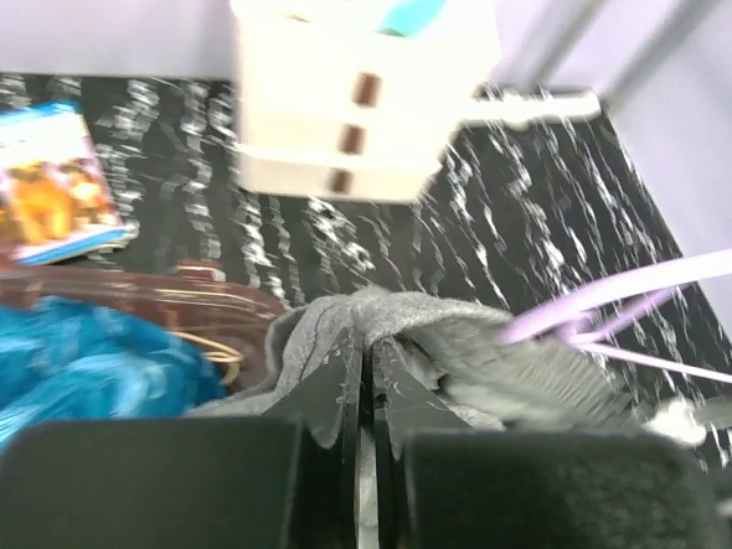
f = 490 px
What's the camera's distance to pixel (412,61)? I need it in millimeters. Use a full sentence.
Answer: Looking through the camera, pixel (412,61) is about 501mm away.
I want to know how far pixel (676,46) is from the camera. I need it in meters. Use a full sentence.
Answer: The camera is separated from pixel (676,46) by 0.842m.
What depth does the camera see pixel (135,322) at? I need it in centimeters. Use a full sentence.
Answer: Pixel (135,322) lies at roughly 46.5cm from the camera.
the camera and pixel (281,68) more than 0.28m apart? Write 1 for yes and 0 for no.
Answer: 1
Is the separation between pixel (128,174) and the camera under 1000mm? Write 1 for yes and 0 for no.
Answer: 1
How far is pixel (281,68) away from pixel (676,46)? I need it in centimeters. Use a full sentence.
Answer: A straight line from pixel (281,68) to pixel (676,46) would be 75.2cm long.
